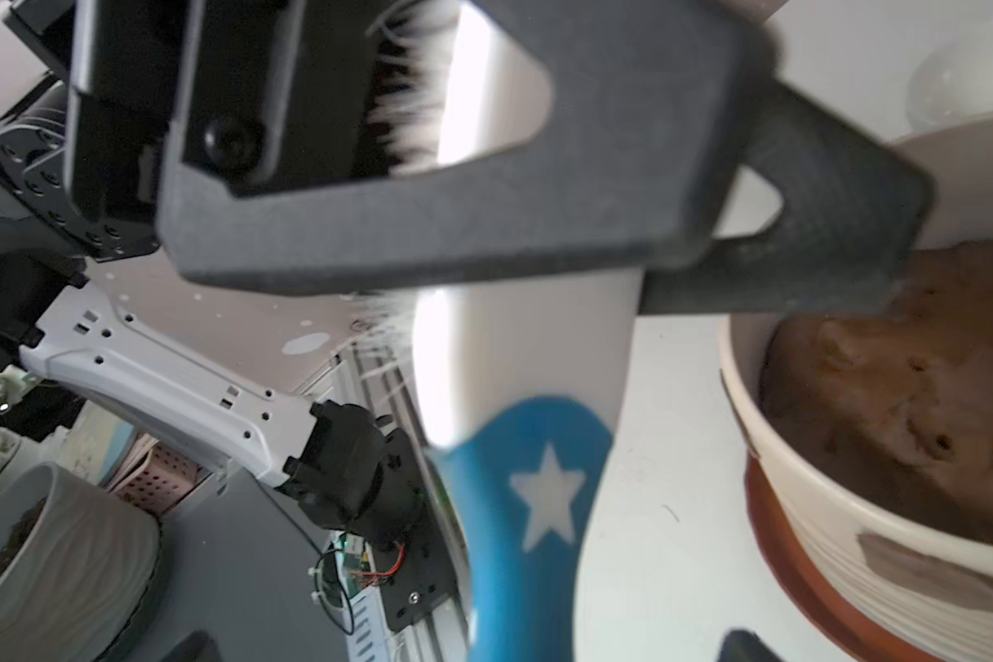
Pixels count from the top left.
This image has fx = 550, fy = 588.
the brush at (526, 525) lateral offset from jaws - 0.7 centimetres to the right
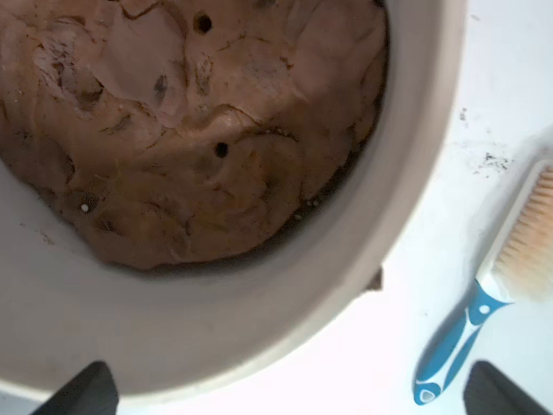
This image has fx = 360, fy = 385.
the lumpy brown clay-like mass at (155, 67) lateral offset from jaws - 5.6 centimetres to the left
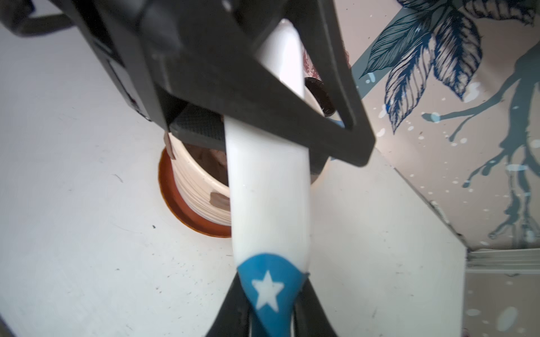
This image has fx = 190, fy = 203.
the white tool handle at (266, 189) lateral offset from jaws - 0.2 centimetres to the left
